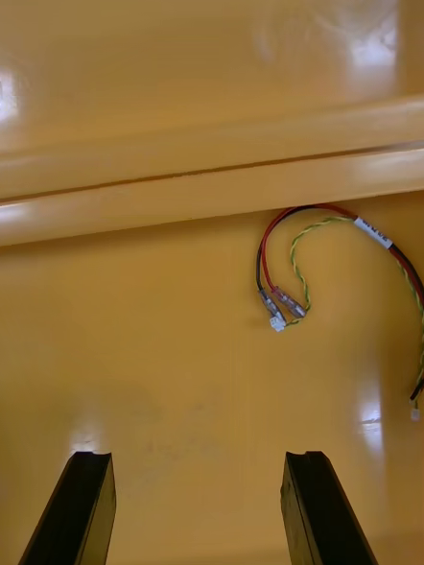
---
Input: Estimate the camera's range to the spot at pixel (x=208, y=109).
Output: 7.3 inches.
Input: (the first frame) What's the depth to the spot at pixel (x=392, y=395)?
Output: 9.0 inches.
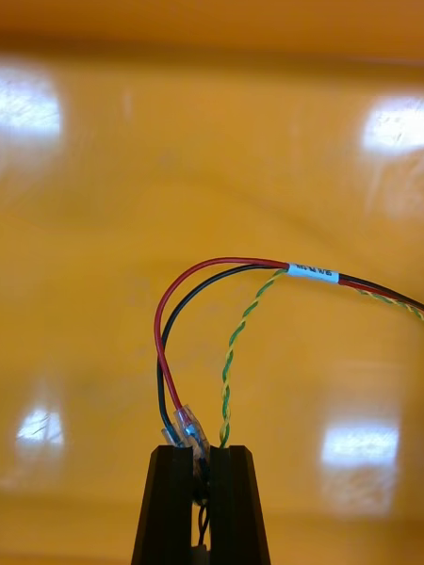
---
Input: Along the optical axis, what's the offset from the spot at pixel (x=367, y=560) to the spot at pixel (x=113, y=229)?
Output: -1.9 inches.
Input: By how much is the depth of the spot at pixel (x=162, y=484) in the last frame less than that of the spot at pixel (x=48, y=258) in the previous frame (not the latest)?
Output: 4.3 inches.
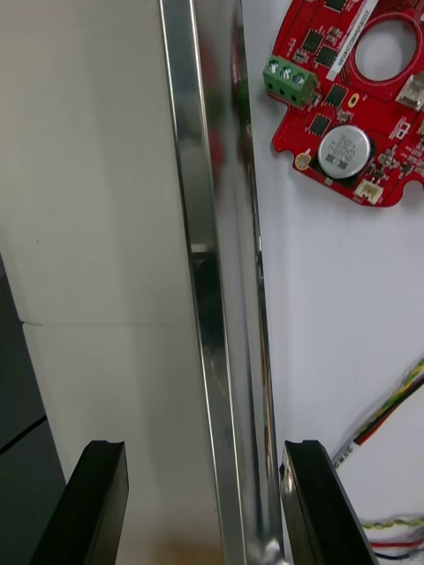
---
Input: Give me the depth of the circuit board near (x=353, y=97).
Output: 4.7 inches.
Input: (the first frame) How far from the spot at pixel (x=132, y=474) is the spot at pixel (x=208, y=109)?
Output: 8.5 inches.
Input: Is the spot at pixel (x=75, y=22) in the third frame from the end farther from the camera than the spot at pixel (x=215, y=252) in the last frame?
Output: Yes.
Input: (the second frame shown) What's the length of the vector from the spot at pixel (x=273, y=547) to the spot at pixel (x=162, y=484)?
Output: 6.4 inches.
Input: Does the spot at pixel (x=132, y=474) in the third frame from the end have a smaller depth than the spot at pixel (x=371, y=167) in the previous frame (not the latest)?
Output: No.
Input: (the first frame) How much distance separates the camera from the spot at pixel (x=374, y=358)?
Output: 8.8 inches.
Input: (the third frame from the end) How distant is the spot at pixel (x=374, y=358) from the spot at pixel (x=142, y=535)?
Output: 7.4 inches.
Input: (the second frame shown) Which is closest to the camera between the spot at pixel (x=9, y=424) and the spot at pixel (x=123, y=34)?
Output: The spot at pixel (x=123, y=34).
